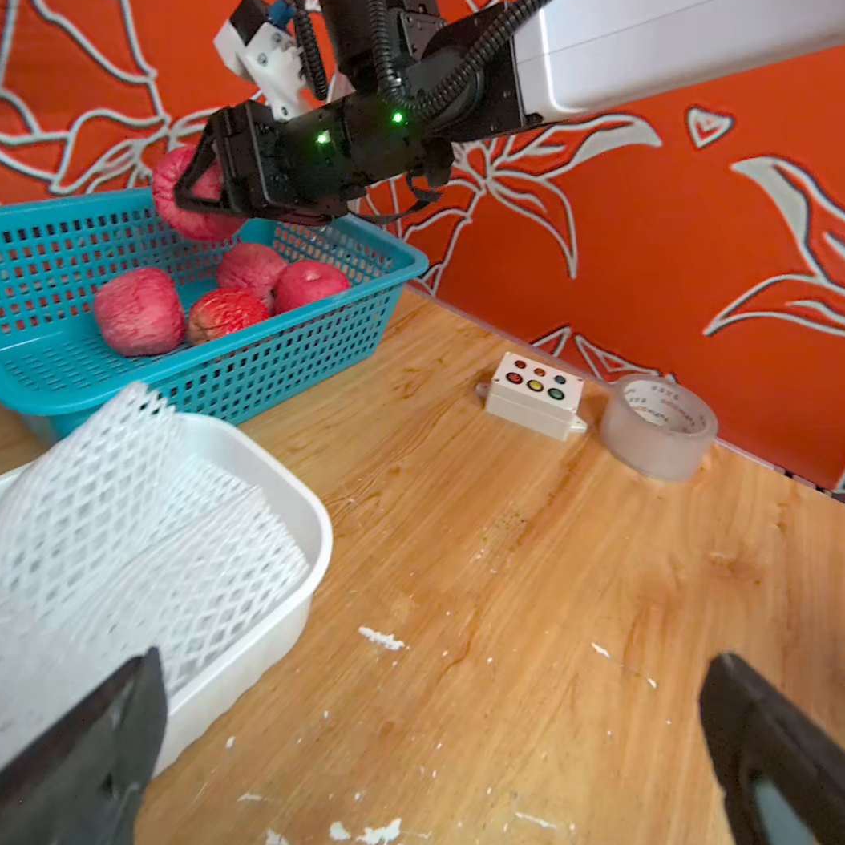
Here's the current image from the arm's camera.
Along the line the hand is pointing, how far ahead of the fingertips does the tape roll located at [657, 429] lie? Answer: 13.2 inches
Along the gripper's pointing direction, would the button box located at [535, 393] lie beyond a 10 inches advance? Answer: yes
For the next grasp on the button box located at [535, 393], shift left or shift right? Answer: right
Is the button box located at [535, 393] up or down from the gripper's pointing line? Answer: down
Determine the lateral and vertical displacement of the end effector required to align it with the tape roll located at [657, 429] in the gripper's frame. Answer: right by 7.5 inches, down by 6.4 inches
